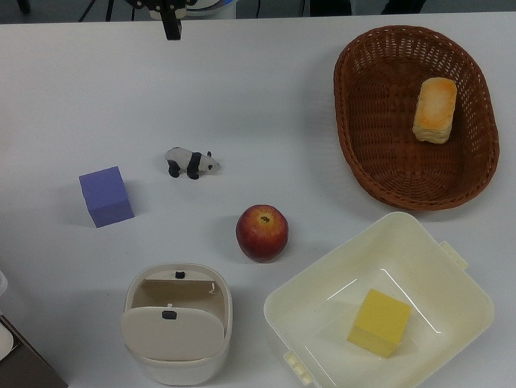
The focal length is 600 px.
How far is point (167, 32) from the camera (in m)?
0.632
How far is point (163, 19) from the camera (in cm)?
61.8
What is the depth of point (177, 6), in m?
0.609
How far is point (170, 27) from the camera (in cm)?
62.7
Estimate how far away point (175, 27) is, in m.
0.630
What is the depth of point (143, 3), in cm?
60.8
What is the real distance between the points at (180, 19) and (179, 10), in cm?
1.2
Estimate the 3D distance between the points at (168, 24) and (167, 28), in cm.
0.4
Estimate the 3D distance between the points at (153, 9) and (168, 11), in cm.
1.5
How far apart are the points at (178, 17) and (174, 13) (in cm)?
0.6
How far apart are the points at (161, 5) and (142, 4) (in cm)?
1.9
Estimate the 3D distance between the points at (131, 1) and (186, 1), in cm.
5.6
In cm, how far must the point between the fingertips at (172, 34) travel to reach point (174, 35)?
1.4
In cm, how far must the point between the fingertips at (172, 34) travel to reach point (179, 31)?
1.5
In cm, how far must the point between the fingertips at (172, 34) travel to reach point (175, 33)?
1.6
